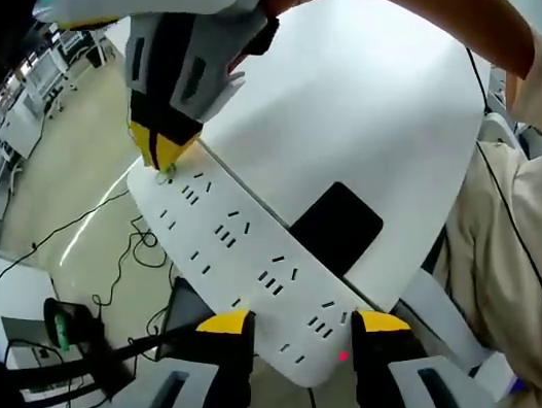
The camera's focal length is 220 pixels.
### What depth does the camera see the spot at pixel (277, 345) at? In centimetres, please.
Estimated at 11.6 cm.

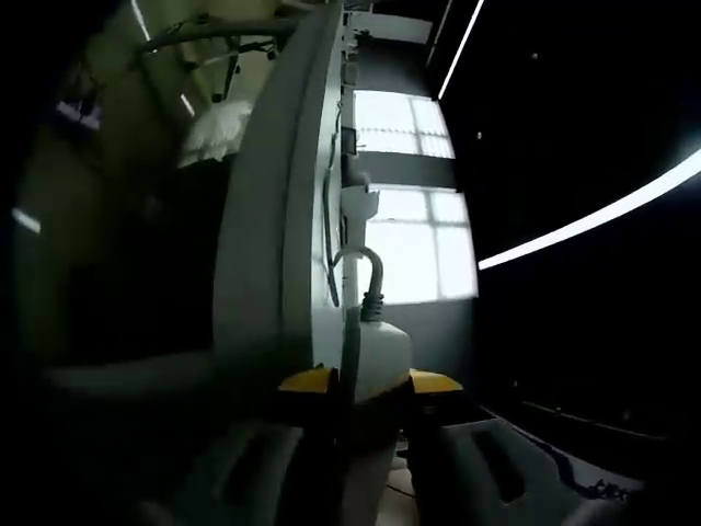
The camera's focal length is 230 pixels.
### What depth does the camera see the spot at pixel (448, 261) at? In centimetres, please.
Estimated at 331.4 cm.

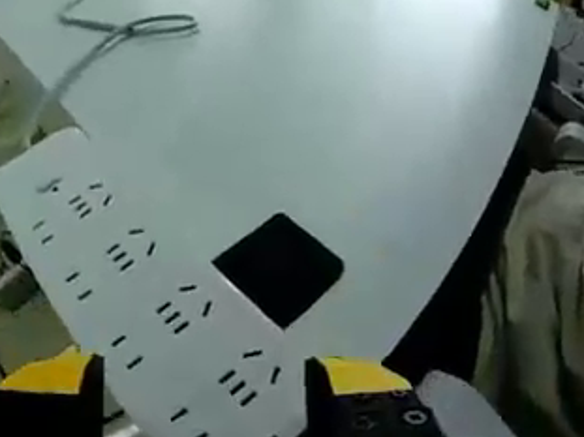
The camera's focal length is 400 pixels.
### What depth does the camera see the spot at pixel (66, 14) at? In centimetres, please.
Estimated at 38.8 cm.

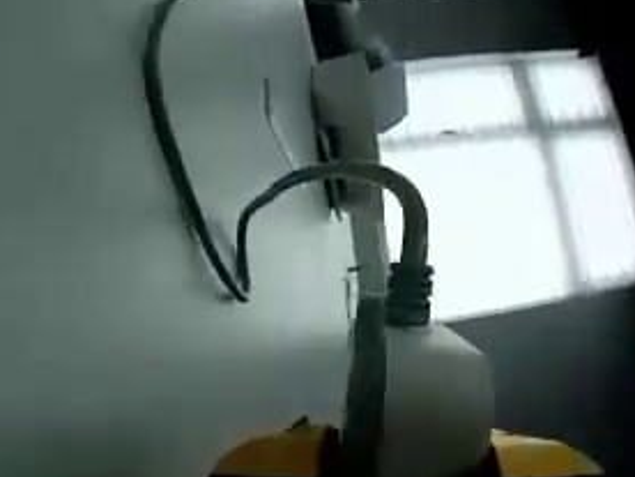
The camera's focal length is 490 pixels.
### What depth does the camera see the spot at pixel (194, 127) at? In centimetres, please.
Estimated at 29.8 cm.

